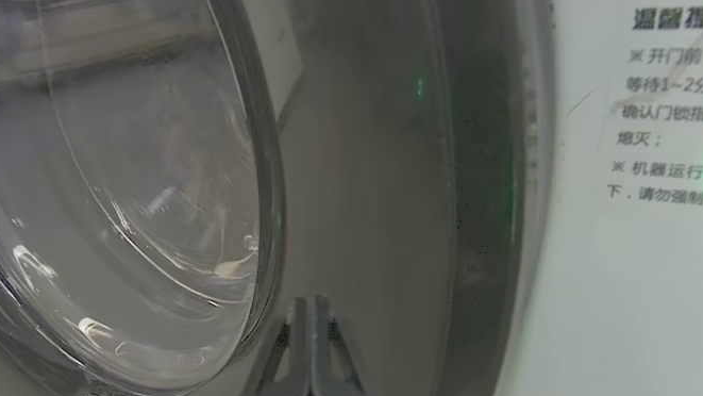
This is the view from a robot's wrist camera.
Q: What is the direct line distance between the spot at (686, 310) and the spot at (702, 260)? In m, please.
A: ~0.014 metres.
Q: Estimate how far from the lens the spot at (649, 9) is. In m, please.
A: ~0.115 metres.
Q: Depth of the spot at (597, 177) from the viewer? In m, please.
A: ~0.131 metres.
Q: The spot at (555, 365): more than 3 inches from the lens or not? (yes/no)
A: Yes.
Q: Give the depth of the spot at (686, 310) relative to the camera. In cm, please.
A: ~13.1 centimetres.
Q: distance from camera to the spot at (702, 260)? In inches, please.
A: ~5.0 inches.
